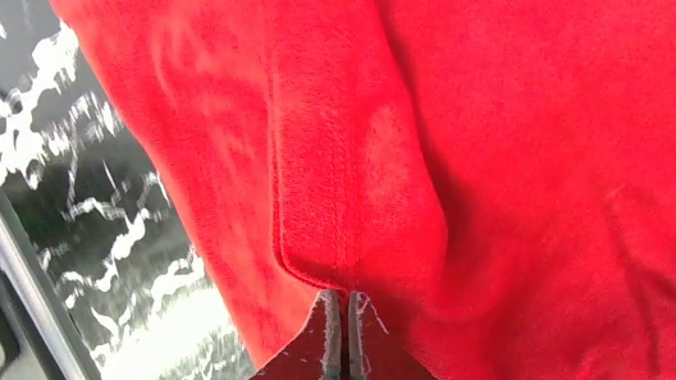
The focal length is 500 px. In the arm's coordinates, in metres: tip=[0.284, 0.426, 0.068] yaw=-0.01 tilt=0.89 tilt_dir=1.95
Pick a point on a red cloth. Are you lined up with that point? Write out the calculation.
Red cloth: pixel (487, 129)
Where the gripper would land if lowered vertically: (405, 278)
Gap right in the picture ≈ 0.033 m
Gap up in the picture ≈ 0.054 m
Picture right, in the arm's axes = (cos(yaw), sin(yaw)) = (cos(-0.01), sin(-0.01)) = (1.000, -0.010)
Picture up, in the arm's axes = (-sin(yaw), cos(yaw)) = (0.010, 1.000)
Move = gap right × picture right + gap up × picture up = 0.033 × (1.000, -0.010) + 0.054 × (0.010, 1.000) = (0.034, 0.054) m
Target = tip + move = (0.284, 0.426) + (0.034, 0.054) = (0.318, 0.480) m
Length of the move = √(0.034² + 0.054²) = 0.064 m
Lined up (within 0.02 m)? 0.064 ≥ 0.02, so no
